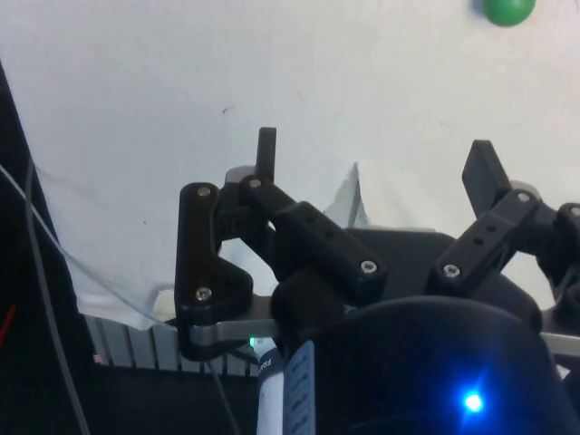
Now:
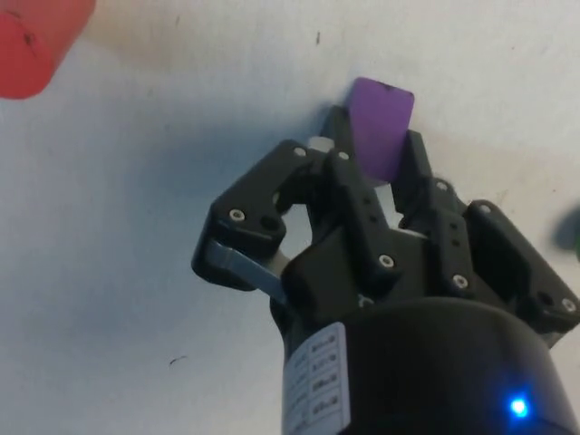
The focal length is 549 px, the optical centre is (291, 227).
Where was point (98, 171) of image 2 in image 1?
out of view
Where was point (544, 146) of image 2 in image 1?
out of view
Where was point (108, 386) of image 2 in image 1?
[185, 134]
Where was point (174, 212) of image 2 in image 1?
out of view
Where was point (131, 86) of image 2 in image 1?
out of view
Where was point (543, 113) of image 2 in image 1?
out of view
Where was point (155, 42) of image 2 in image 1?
out of view
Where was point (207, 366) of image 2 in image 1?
[250, 117]
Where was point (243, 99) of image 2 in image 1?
out of view
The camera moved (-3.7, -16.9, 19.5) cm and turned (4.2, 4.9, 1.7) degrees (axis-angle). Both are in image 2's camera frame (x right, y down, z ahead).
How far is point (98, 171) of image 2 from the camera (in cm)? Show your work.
Same point in image 1: out of view, so can't triangulate
Estimated depth ≈ 27.6 cm
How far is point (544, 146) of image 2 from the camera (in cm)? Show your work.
Same point in image 1: out of view, so can't triangulate
Estimated depth ≈ 27.0 cm
